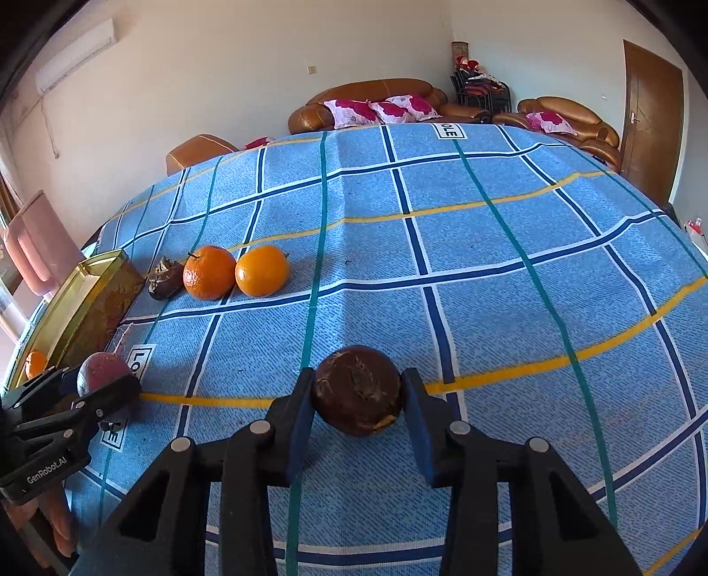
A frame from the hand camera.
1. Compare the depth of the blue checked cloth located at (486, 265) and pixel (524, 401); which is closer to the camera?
Pixel (524, 401) is the nearer one.
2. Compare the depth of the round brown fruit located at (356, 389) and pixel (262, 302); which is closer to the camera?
The round brown fruit located at (356, 389) is the nearer one.
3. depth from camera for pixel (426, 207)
225 mm.
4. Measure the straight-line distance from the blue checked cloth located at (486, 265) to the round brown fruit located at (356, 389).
About 131 mm.
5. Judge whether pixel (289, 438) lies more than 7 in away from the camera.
No
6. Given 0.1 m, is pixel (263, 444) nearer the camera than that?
Yes
